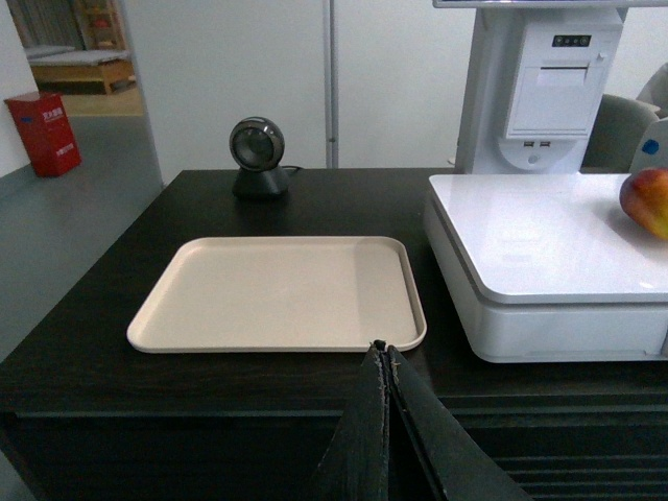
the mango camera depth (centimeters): 41.0
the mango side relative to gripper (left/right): right
